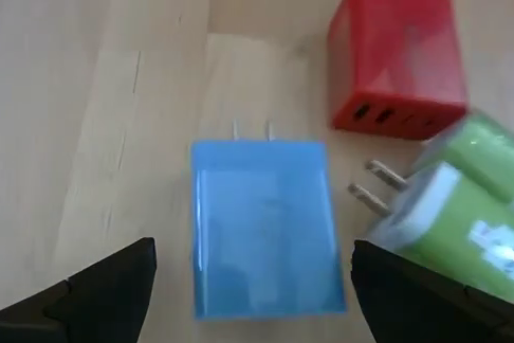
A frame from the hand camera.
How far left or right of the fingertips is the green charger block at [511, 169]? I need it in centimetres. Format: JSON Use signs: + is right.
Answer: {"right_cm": 8.8}
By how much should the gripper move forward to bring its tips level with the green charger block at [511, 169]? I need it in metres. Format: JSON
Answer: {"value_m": 0.014}
